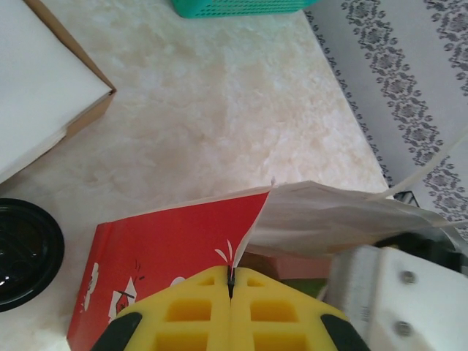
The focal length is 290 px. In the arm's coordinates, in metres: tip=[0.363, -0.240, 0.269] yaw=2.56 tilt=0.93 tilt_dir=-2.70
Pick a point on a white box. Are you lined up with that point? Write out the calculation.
White box: pixel (36, 95)
Spot straight below the gripper: (153, 275)
Error right in the image ≈ -0.075 m
Error up in the image ≈ 0.151 m
Image right, in the arm's axes = (cos(yaw), sin(yaw)) = (cos(2.56), sin(2.56)) = (-0.836, 0.549)
Image up, in the arm's axes = (-sin(yaw), cos(yaw)) = (-0.549, -0.836)
Move = error right · image right + error up · image up = -0.075 · (-0.836, 0.549) + 0.151 · (-0.549, -0.836) = (-0.020, -0.167) m
Target = tip + move = (0.363, -0.240) + (-0.020, -0.167) = (0.343, -0.407) m
Length of the move = √((-0.020)² + (-0.167)²) = 0.168 m
Lined up (within 0.02 m)? 0.168 ≥ 0.02, so no
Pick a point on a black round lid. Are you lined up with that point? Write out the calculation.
Black round lid: pixel (22, 252)
Spot straight below the gripper: (153, 275)
Error right in the image ≈ -0.060 m
Error up in the image ≈ 0.013 m
Image right, in the arm's axes = (cos(yaw), sin(yaw)) = (cos(2.56), sin(2.56)) = (-0.836, 0.549)
Image up, in the arm's axes = (-sin(yaw), cos(yaw)) = (-0.549, -0.836)
Move = error right · image right + error up · image up = -0.060 · (-0.836, 0.549) + 0.013 · (-0.549, -0.836) = (0.043, -0.044) m
Target = tip + move = (0.363, -0.240) + (0.043, -0.044) = (0.406, -0.284) m
Length of the move = √(0.043² + (-0.044)²) = 0.062 m
Lined up (within 0.02 m)? 0.062 ≥ 0.02, so no
